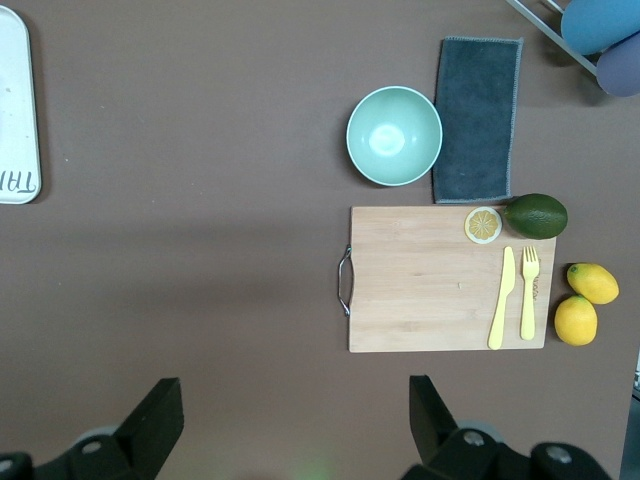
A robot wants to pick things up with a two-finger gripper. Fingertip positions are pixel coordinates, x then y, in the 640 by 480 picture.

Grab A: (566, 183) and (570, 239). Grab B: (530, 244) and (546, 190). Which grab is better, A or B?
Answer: B

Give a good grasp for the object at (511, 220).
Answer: [[524, 244], [539, 186]]

